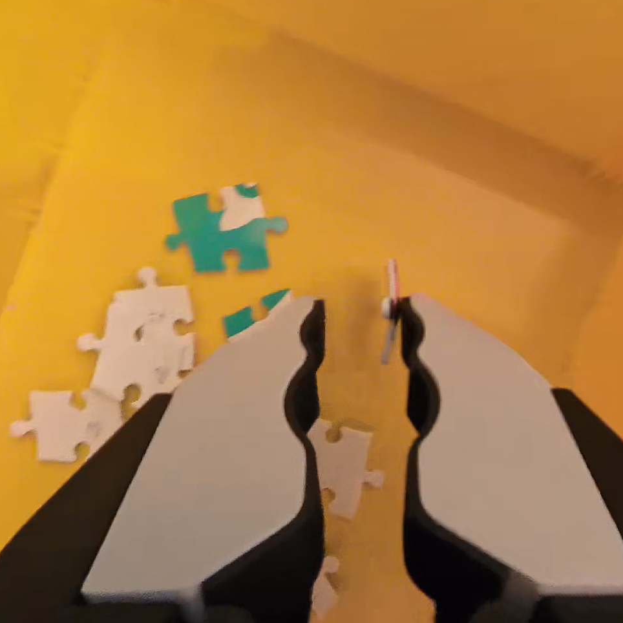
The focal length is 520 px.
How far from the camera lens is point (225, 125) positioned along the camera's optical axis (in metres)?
0.177

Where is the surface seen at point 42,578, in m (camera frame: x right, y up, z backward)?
(-0.033, -0.033, -0.067)

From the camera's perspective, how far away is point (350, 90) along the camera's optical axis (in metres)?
0.172

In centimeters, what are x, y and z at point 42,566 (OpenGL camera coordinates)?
(-3.3, -3.3, -6.9)

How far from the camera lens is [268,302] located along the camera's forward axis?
17.6 cm

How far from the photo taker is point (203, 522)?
0.072 m

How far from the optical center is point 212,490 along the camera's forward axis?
77mm

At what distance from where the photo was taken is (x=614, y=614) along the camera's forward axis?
0.182 ft

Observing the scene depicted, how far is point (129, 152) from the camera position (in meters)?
0.182

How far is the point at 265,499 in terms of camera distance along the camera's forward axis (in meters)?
0.075

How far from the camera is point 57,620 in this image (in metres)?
0.062
